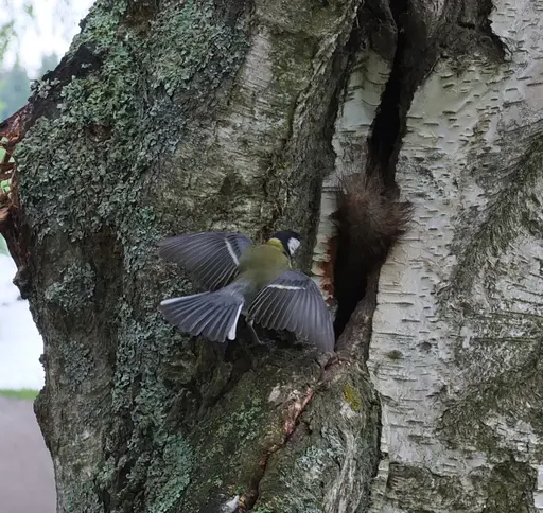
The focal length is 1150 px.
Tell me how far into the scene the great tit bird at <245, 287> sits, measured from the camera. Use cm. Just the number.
94.5
